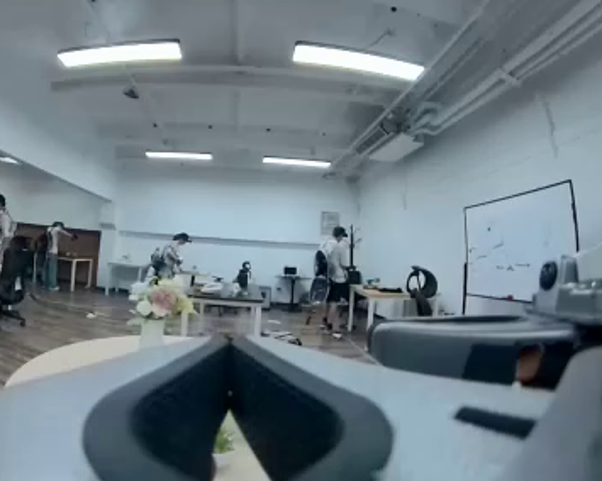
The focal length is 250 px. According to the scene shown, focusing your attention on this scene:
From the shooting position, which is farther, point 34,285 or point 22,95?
point 34,285

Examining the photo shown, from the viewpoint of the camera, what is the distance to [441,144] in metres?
3.309

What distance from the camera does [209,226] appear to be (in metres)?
4.856

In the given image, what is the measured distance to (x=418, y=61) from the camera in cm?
271.1

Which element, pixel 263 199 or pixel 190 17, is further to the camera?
pixel 263 199

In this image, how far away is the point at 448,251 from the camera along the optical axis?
3.230m

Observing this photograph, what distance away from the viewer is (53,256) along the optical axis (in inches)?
127.54

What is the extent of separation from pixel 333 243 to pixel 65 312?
393.3 centimetres

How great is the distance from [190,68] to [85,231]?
4.095 metres

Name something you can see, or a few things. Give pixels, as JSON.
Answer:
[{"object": "whiteboard", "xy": [519, 243]}]

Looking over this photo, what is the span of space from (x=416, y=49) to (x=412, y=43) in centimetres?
13.1

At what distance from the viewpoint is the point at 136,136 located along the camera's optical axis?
3.639 metres

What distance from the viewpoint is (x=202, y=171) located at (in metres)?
4.864

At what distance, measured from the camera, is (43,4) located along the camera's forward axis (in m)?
0.994

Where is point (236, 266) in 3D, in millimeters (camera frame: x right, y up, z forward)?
(-1262, -544, 4990)

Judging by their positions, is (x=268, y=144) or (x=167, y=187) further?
(x=167, y=187)

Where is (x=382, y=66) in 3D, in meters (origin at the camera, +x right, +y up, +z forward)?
(0.762, 1.424, 1.909)

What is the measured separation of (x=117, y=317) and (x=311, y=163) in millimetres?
3893
